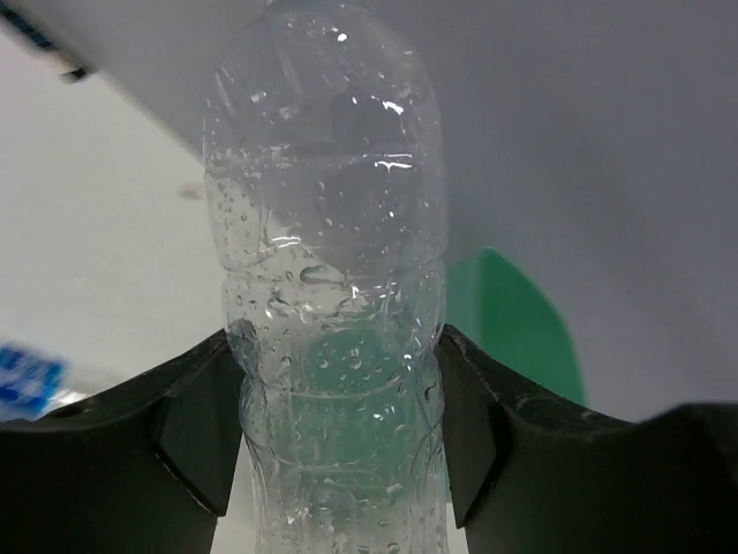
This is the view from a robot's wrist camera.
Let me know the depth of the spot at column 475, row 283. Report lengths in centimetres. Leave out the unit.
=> 38.1
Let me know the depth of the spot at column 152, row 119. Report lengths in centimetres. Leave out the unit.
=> 51.4
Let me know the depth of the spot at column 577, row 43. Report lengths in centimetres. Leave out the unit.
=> 38.9
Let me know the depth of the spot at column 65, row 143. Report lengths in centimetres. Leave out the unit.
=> 44.6
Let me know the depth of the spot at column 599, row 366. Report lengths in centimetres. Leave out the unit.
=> 71.2
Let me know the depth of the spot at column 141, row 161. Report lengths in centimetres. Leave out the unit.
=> 50.2
